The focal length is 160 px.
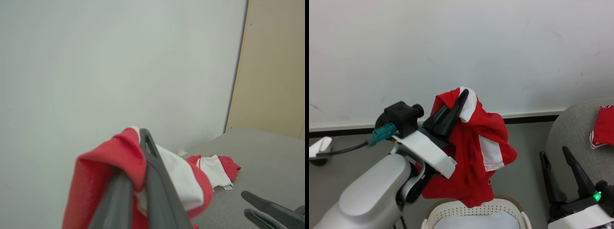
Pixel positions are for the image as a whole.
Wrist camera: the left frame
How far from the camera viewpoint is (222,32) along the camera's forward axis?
1.246m

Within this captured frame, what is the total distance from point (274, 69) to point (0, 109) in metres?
1.585

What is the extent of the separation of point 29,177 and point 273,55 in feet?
5.372

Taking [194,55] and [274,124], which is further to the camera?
[274,124]

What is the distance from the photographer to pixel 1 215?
15.84 inches

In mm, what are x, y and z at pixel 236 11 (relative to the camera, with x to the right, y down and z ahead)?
(685, -845, 1342)

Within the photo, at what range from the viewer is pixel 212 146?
86.6cm

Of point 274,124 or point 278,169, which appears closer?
point 278,169

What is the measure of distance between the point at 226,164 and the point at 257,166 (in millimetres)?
193

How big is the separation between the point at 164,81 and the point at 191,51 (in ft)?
0.971

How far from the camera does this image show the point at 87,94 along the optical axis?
0.565m

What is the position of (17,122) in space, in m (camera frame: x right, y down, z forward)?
(-0.403, 0.023, 0.413)

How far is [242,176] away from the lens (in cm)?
61.5

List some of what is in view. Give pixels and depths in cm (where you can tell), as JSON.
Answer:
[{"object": "cloth", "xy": [116, 151]}, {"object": "beige panel", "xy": [287, 69], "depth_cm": 114.8}]

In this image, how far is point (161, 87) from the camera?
2.837ft

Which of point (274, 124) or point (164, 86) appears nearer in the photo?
point (164, 86)

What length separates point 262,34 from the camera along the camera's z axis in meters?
1.259

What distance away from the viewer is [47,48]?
17.61 inches
